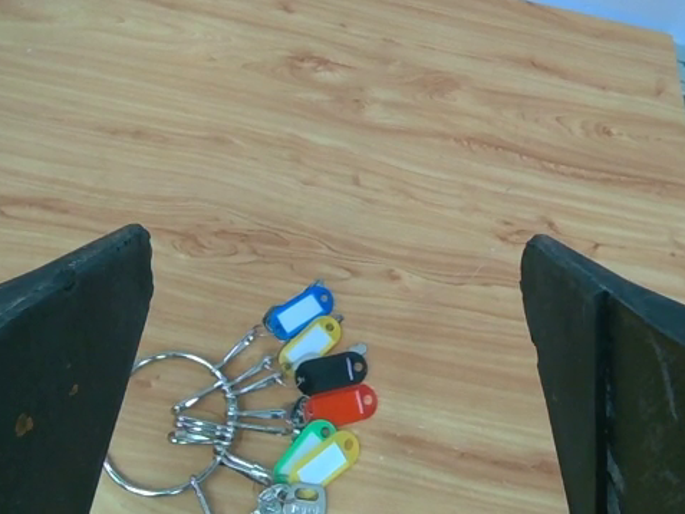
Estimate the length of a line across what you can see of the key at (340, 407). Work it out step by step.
Real size ≈ 4.7 cm
Edge pixels: (305, 416), (376, 398)
Apparent size = √((376 − 305)² + (416 − 398)²) = 73 px
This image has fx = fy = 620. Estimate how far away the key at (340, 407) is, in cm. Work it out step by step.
Distance = focal length × real size ÷ apparent size = 620 × 4.7 ÷ 73 = 39.9 cm
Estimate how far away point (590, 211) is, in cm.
51.3
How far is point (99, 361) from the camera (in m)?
0.116
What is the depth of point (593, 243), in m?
0.496
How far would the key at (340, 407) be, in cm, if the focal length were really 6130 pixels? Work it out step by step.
Distance = focal length × real size ÷ apparent size = 6130 × 4.7 ÷ 73 = 394.7 cm
